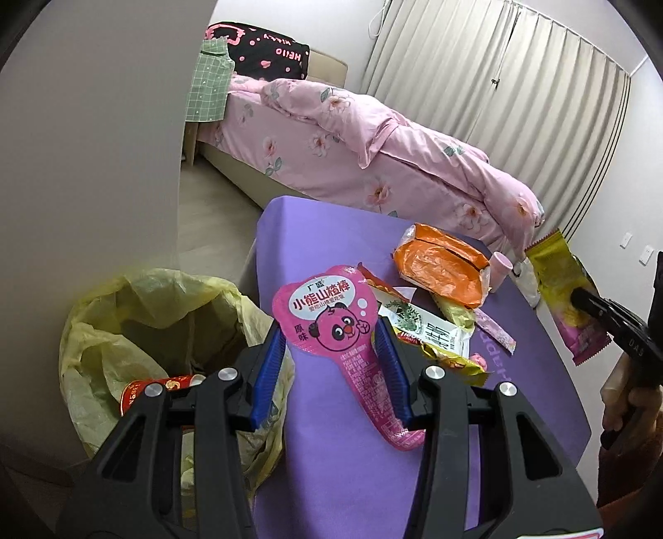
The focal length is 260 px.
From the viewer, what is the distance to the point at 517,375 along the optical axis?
0.914 feet

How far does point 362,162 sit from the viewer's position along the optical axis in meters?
0.73

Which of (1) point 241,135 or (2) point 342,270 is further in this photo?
(1) point 241,135

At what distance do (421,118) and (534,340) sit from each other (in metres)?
2.59

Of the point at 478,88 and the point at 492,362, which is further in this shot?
the point at 478,88

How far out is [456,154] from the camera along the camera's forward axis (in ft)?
2.07

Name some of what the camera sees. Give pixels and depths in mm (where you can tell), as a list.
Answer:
- purple mat (332, 477): 147 mm
- pink bear-printed snack wrapper (332, 328): 114 mm
- yellow plastic bag (124, 315): 206 mm
- red cup (181, 382)
- orange foil packet (444, 270): 341 mm
- small pink plastic cup (502, 270): 397 mm

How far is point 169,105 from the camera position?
14.3 centimetres

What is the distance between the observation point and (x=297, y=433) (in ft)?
0.56

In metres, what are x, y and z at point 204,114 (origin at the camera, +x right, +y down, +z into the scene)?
(-0.750, -0.913, 1.211)

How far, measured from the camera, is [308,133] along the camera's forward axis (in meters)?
0.92

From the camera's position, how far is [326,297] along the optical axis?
121 mm

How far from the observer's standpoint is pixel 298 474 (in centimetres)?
14.5

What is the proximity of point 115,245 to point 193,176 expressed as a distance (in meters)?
1.53

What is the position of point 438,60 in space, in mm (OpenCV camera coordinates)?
(1136, -2121, 1814)

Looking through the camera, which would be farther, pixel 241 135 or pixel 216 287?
pixel 241 135

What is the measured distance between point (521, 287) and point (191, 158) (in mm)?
2714

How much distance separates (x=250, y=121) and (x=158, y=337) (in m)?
1.24
